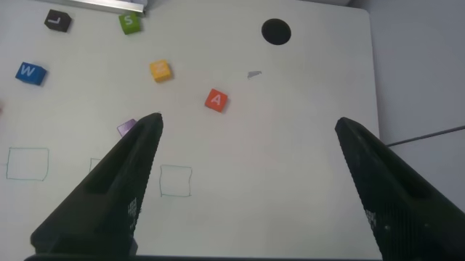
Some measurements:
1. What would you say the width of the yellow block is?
3.1cm
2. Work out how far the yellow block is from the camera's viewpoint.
40.2cm
